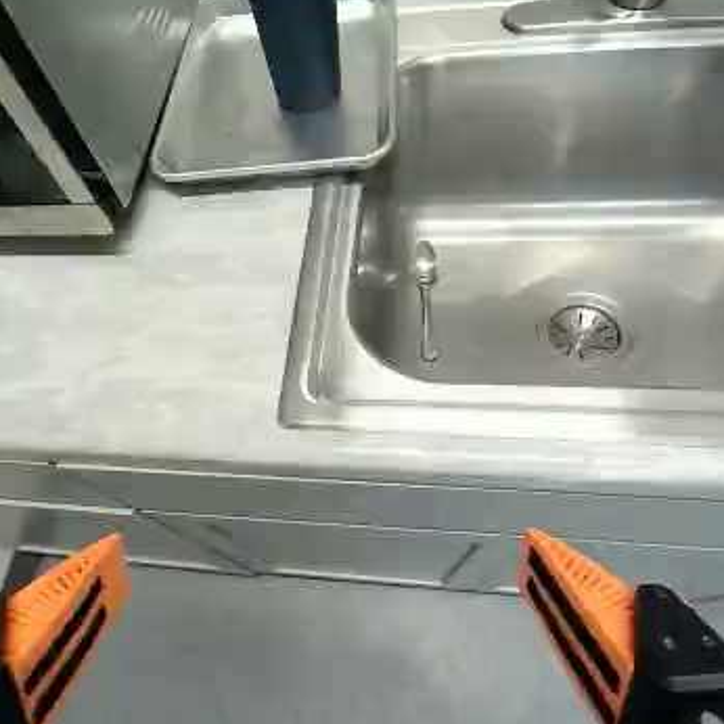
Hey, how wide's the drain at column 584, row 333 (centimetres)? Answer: 8.9 cm
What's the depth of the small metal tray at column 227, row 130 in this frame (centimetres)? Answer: 51.2 cm
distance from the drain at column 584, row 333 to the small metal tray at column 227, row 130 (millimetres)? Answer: 473 mm
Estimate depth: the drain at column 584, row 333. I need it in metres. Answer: 0.610 m
